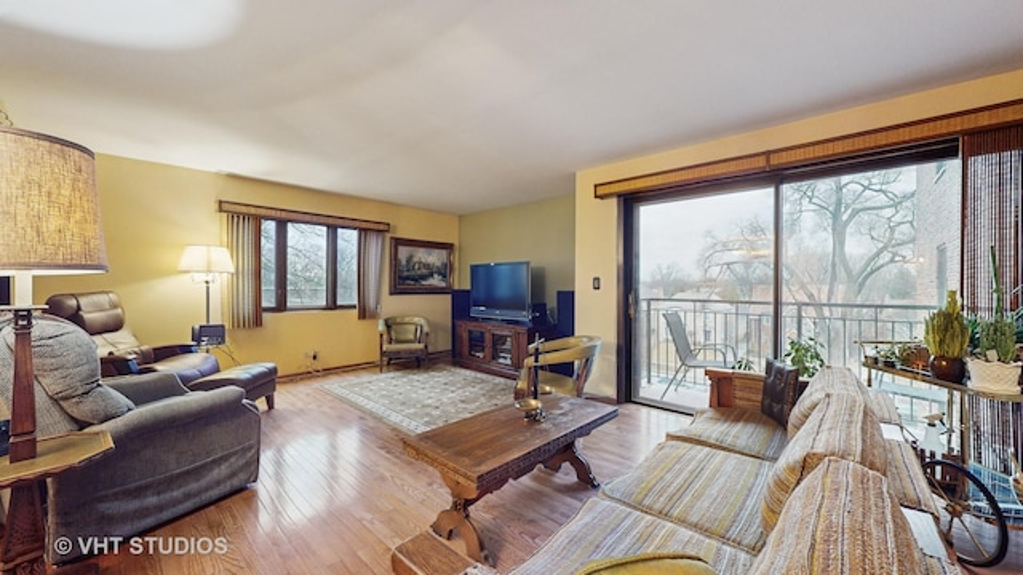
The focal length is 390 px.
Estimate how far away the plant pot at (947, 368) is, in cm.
176.5
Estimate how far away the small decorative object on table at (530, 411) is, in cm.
206.2
